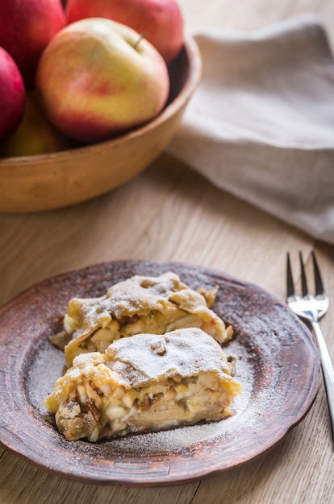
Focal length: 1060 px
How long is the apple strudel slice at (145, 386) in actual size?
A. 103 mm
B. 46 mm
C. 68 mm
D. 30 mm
A
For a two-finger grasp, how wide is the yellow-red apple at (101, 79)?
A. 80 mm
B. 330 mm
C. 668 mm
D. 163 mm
A
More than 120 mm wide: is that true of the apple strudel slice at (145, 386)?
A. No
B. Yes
A
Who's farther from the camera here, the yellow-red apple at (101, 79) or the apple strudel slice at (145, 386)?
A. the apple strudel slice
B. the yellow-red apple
B
